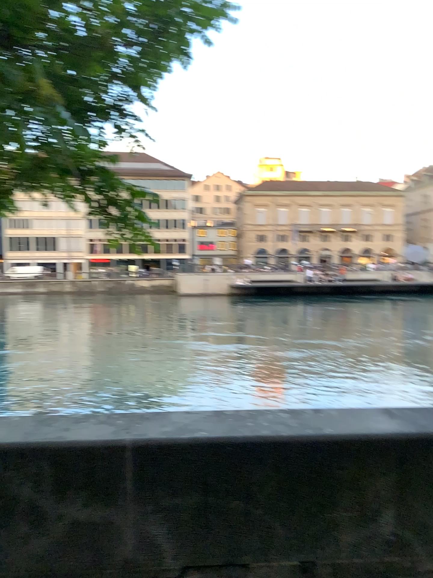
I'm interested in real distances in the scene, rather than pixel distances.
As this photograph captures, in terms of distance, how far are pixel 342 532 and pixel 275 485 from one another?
0.40 meters

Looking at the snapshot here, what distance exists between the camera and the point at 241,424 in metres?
2.32

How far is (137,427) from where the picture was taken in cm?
231

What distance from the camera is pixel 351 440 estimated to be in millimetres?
2258

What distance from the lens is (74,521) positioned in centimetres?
219

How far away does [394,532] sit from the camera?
2275 mm

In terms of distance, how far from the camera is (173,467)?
2211mm

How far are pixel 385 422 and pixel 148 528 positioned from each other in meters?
1.22

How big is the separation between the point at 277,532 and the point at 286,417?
53cm

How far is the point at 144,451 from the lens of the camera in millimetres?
2199

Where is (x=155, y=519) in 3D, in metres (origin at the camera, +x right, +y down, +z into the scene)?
(-0.28, 1.10, 2.21)

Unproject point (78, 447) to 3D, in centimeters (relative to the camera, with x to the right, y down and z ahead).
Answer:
(-63, 75, 218)

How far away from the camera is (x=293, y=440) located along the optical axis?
2.24 m

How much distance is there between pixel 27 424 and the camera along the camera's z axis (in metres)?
2.29

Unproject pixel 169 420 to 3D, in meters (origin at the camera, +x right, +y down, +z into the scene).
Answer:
(-0.23, 0.67, 2.34)
